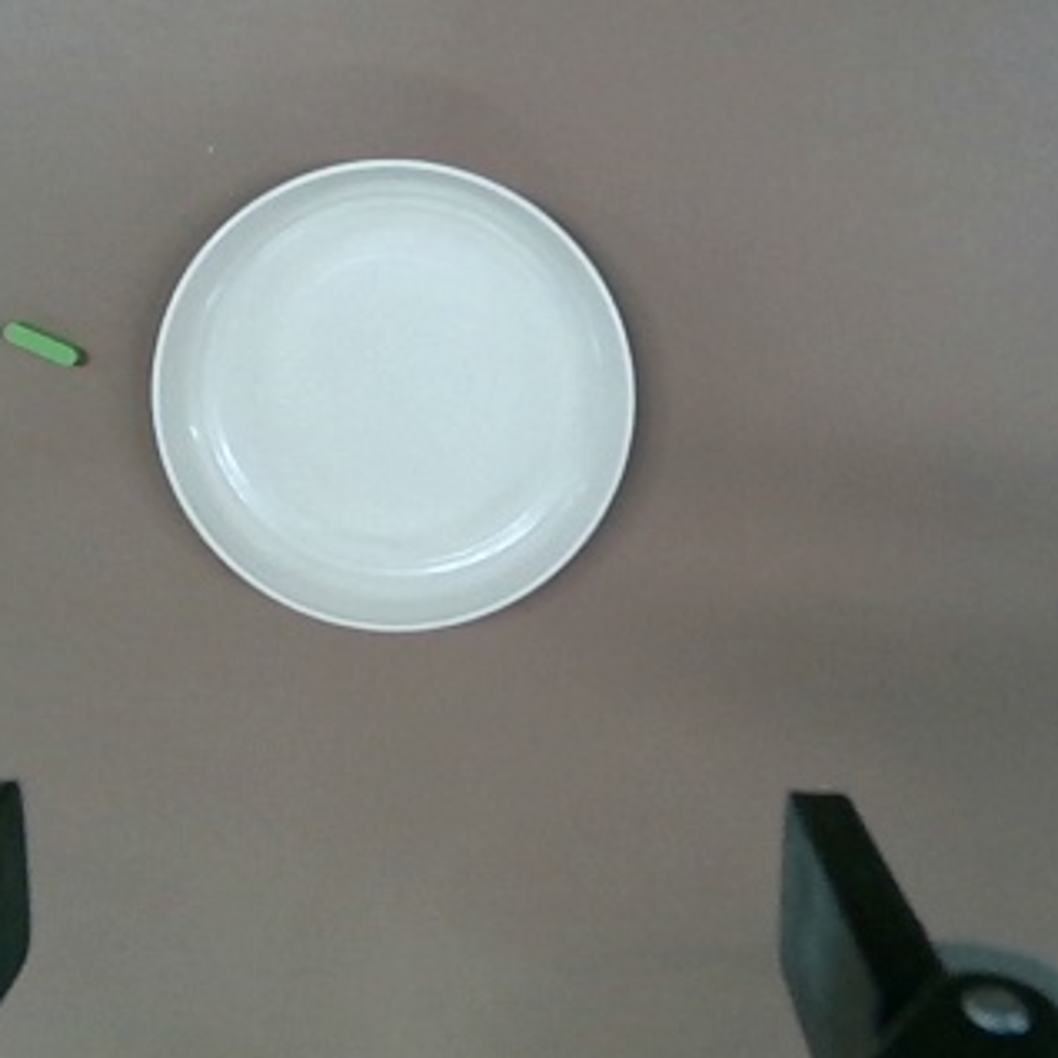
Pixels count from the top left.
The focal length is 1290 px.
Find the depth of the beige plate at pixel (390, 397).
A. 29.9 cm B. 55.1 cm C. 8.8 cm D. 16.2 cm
B. 55.1 cm
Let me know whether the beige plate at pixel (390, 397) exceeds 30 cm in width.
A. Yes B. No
B. No
